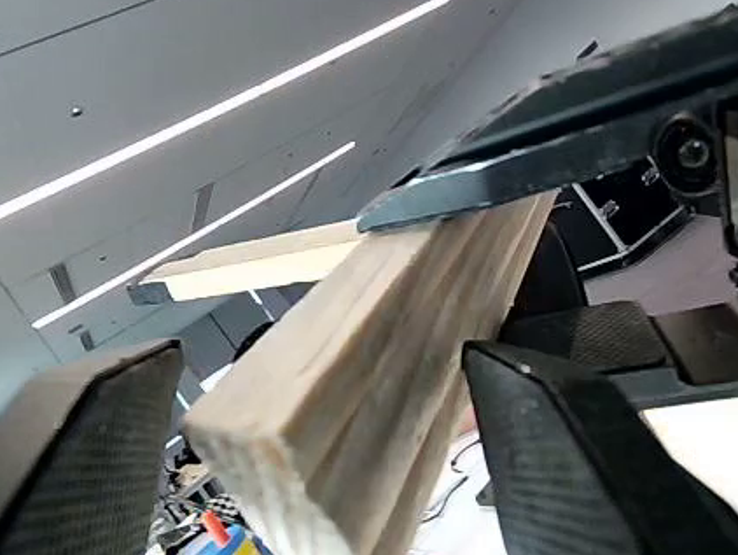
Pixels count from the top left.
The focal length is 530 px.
Prompt: distance from the spot at column 667, row 121 to the spot at column 539, row 366, in m?
Response: About 0.06 m.

Prompt: How far does the camera sit from the spot at column 390, row 259, in m?
Response: Looks like 0.11 m.

Prompt: Given the spot at column 539, row 366 and the spot at column 667, row 121, return the one farther from the camera.
Response: That's the spot at column 667, row 121.

Prompt: The spot at column 139, row 394 is how far from the camera, in m?
Response: Roughly 0.08 m.

Prompt: Can you estimate how far the spot at column 139, row 394 is from the spot at column 390, row 259, in m?
Response: It's about 0.05 m.

Prompt: Say how far the spot at column 132, row 396 is from the spot at column 598, row 72. Give it in m.
Response: About 0.10 m apart.

Prompt: What is the depth value of the spot at column 132, row 396, in m?
Response: Roughly 0.07 m.

